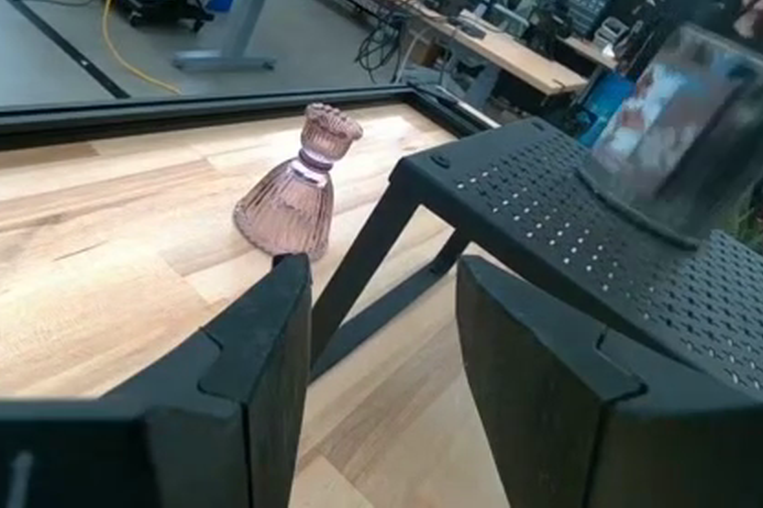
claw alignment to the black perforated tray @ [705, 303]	Right: 0.14 m, then down: 0.08 m
